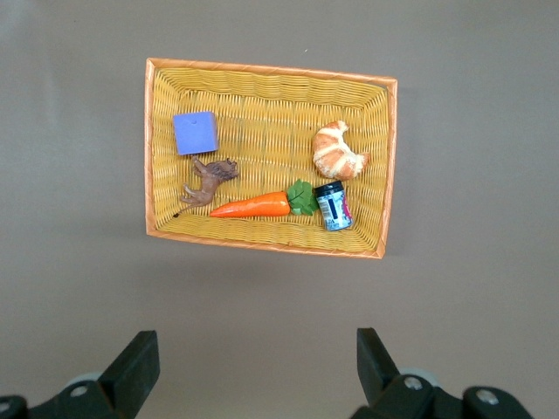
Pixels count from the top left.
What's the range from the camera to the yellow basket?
I'd estimate 585 mm.
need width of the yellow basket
My estimate is 393 mm.
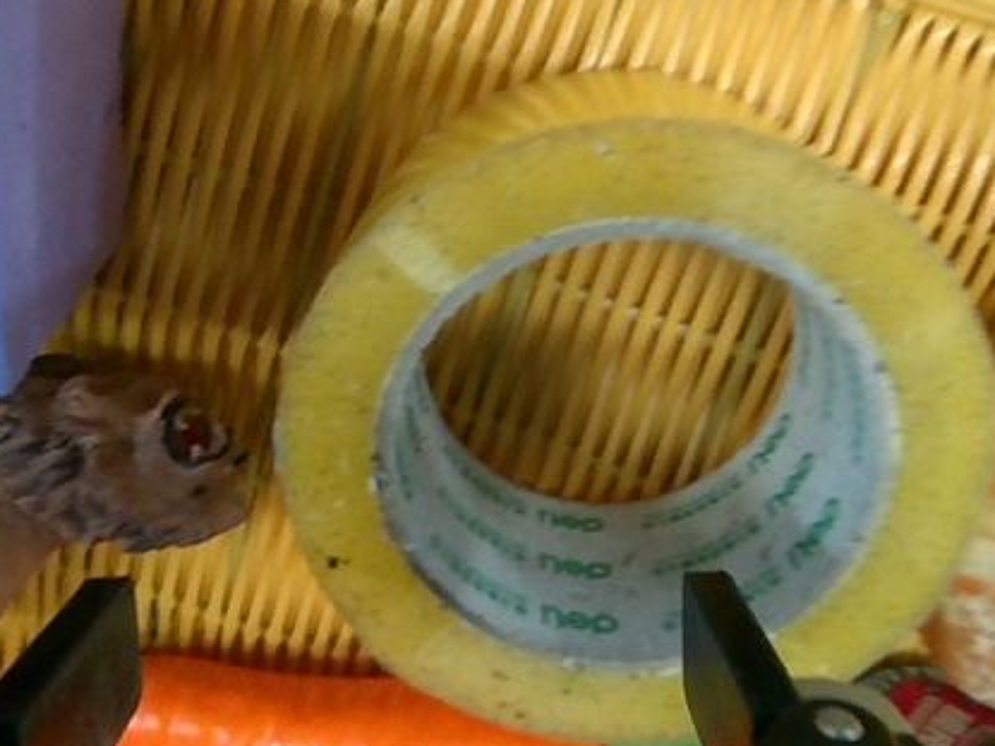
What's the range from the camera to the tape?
I'd estimate 170 mm.
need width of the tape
My estimate is 113 mm.
